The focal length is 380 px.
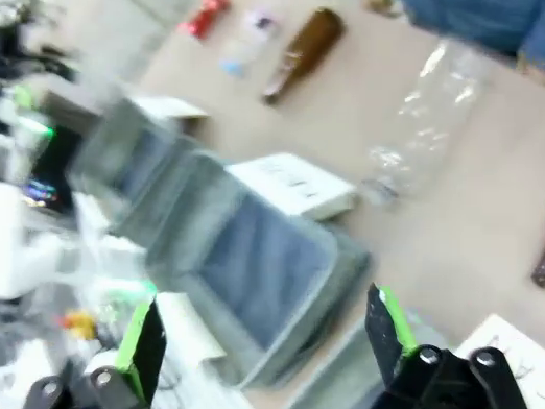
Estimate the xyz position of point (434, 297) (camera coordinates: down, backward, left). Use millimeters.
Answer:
(105, -400, -187)

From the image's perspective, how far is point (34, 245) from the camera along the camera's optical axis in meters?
0.68

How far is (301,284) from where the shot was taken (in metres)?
0.50

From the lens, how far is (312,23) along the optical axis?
22.55 inches

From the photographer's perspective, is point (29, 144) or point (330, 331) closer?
point (330, 331)

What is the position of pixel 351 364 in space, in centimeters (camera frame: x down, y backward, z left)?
(17.4, -38.6, -8.8)

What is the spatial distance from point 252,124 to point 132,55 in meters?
1.63

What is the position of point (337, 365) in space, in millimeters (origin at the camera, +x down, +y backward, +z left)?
(165, -364, -69)

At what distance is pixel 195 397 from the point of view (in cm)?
70.4

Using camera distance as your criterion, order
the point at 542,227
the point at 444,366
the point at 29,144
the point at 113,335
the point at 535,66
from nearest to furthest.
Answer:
the point at 444,366
the point at 542,227
the point at 535,66
the point at 113,335
the point at 29,144

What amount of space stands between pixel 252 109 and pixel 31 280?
0.56m

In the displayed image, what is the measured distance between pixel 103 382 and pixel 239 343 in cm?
43.3

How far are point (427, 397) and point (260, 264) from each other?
1.535ft

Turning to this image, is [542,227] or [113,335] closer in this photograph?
[542,227]

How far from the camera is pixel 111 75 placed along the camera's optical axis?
1887mm

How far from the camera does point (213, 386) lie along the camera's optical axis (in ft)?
2.25

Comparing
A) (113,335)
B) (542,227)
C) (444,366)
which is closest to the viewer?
(444,366)

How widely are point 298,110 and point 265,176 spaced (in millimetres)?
177

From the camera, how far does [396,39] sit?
0.53 meters

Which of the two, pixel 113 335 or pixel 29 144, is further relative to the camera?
pixel 29 144

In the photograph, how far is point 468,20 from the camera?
1.626ft

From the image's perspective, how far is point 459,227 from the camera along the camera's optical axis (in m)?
0.41

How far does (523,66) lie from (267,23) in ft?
1.54
